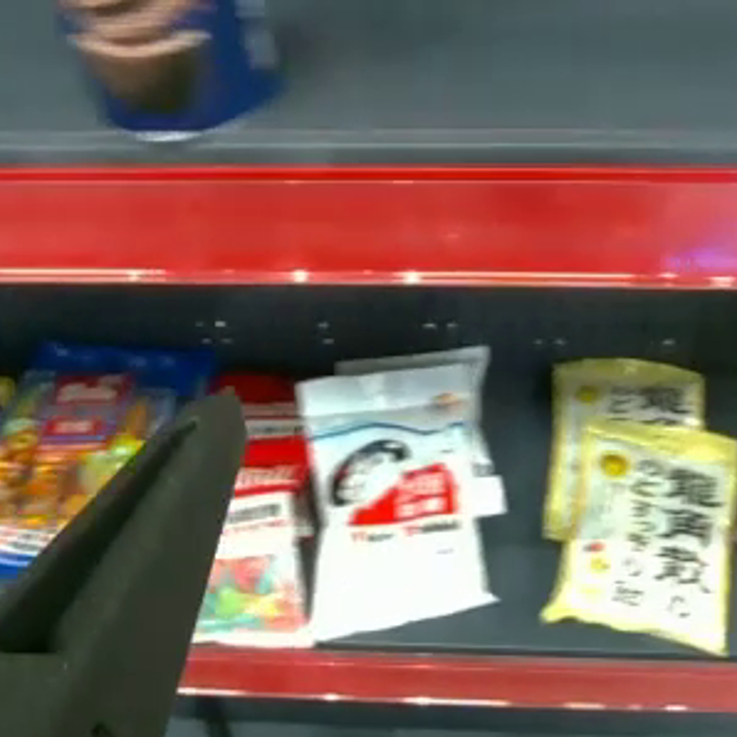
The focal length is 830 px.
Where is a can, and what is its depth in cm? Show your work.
Pixel: (176, 53)
Edge pixels: (85, 70), (275, 70)
Apparent size = 275 - 85 = 190 px
Physical size ≈ 6.4 cm
Distance from the camera = focal length * physical size / apparent size = 830 * 6.4 / 190 = 28.0 cm
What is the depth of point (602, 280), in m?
0.295
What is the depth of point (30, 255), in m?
0.302
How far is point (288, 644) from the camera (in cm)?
62.4
